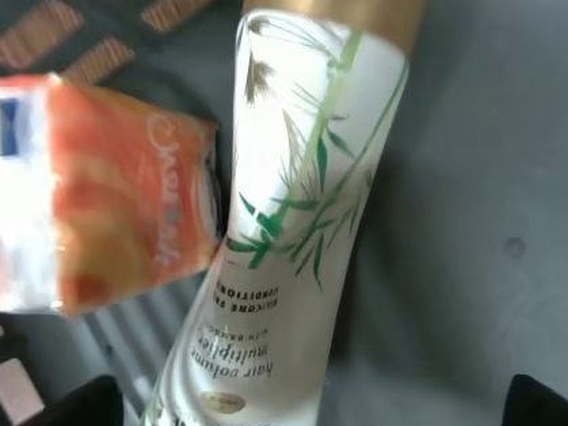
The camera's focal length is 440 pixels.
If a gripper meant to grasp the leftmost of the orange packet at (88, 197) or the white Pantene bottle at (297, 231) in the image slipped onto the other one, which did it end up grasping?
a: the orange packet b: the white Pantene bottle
b
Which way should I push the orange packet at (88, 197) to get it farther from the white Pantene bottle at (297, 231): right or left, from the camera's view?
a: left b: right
a
